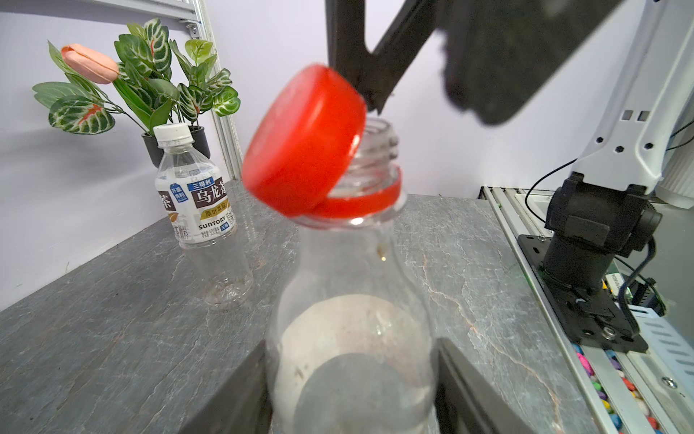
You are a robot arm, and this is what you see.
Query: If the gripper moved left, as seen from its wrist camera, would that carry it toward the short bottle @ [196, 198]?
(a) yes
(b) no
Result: (a)
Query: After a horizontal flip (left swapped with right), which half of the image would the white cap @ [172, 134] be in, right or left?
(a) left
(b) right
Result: (b)
